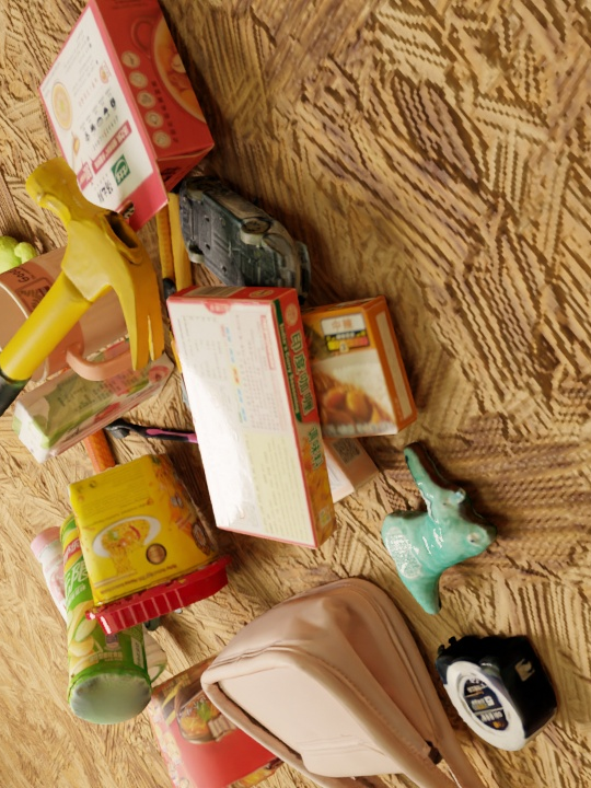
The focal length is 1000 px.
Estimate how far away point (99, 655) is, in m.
0.882
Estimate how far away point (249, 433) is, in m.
0.579
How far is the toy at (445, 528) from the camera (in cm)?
59.5
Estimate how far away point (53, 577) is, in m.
1.035
